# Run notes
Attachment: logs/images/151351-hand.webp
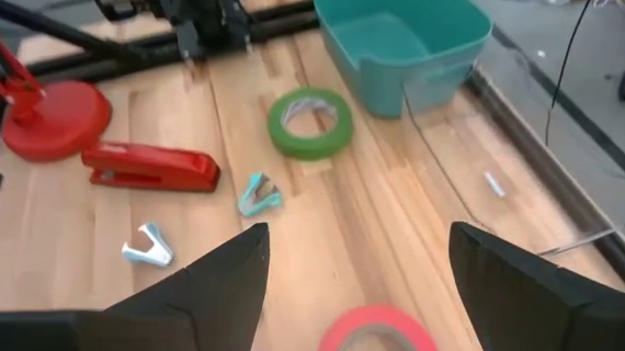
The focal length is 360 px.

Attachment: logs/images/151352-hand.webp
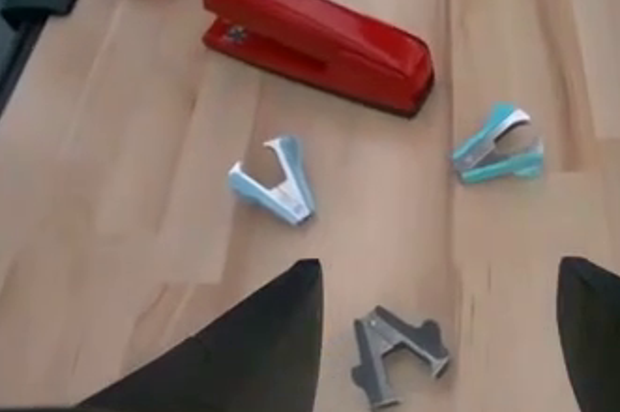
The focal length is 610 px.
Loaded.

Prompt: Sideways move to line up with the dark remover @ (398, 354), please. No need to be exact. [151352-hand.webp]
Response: Left 6 millimeters

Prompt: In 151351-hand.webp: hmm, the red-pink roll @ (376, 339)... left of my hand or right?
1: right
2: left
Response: 1

